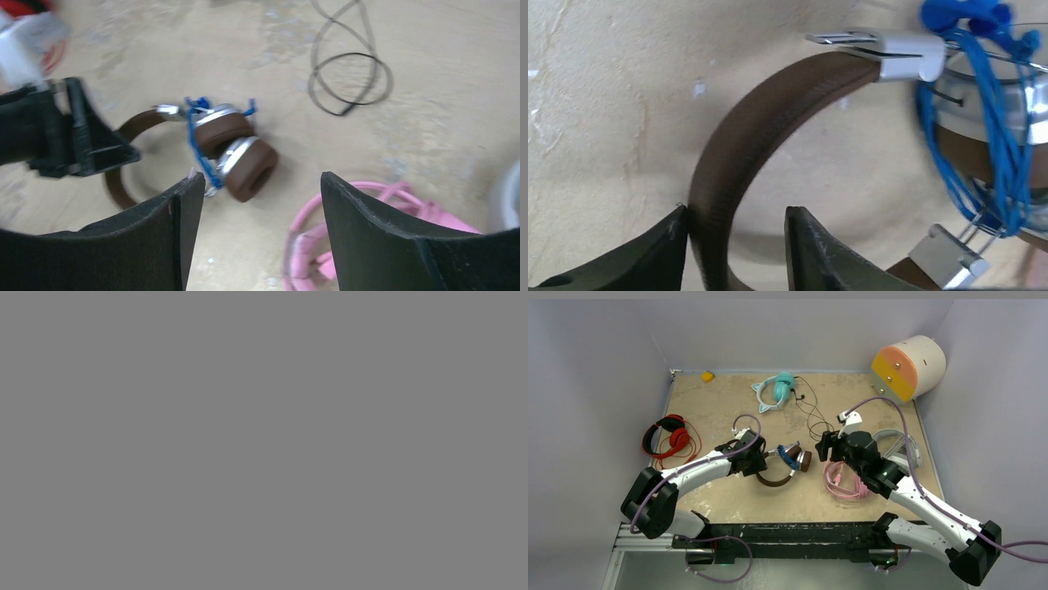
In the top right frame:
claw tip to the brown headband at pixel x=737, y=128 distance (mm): 46
